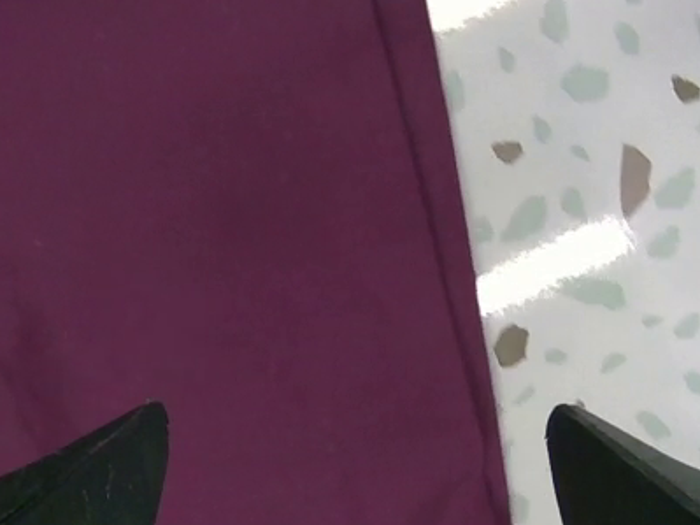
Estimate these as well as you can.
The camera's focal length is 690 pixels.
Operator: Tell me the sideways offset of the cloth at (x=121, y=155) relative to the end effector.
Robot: 8.9 cm to the left
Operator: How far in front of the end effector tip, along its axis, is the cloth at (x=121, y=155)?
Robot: 13.5 cm
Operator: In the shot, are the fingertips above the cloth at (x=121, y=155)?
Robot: no
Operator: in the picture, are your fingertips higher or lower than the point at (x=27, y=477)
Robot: higher
